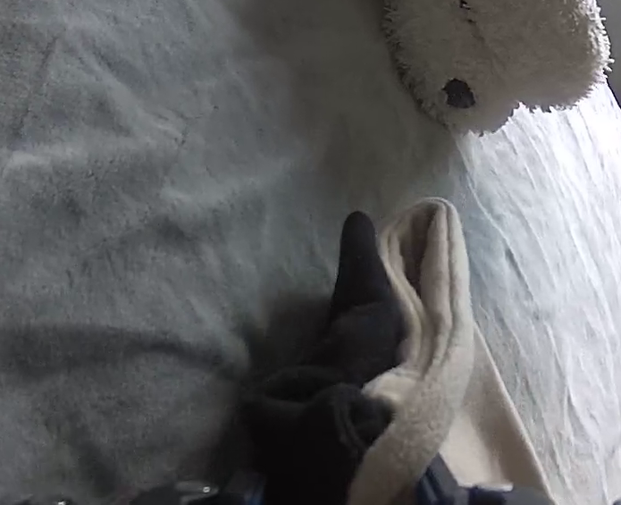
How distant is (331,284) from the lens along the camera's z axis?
23.3 cm

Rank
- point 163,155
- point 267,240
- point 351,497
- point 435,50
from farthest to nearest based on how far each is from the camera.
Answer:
point 435,50 > point 267,240 > point 163,155 > point 351,497

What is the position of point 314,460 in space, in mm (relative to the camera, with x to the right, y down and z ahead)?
(1, 43, 134)

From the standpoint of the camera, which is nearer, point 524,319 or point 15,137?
point 15,137

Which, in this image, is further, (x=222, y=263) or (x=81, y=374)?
(x=222, y=263)

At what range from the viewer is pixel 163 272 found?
17.0 cm

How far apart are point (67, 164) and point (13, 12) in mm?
44

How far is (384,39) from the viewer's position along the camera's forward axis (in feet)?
1.123

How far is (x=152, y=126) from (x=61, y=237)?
0.050 m

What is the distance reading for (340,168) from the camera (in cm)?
26.2

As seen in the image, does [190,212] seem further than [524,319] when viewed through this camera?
No

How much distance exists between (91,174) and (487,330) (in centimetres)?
23.3

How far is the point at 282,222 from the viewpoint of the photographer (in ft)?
0.723

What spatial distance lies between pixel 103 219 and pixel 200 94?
6.4 cm

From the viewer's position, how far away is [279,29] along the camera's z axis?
0.843 feet

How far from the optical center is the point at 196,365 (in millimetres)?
170

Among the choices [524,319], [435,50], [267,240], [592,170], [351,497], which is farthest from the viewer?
[592,170]

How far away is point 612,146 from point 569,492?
77.2 centimetres

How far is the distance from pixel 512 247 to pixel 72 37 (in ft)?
1.028

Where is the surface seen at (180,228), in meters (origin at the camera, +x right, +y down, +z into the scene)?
(-0.035, -0.007, 0.179)

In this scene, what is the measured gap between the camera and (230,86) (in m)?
0.220

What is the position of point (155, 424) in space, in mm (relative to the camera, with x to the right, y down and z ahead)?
(-37, 41, 154)

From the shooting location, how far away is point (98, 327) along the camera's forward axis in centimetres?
14.9
